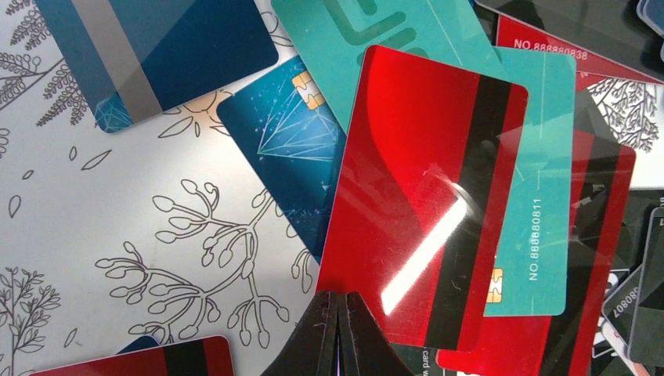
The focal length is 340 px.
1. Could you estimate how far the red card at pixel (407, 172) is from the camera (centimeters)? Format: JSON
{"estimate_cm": 10.1}
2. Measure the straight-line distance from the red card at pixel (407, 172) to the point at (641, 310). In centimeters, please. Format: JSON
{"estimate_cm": 9.8}
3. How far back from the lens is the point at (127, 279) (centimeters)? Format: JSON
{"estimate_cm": 9.5}
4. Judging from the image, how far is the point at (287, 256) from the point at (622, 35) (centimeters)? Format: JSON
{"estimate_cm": 13.3}
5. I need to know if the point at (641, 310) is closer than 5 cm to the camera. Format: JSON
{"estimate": false}
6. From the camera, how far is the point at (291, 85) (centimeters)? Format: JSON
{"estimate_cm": 10.0}
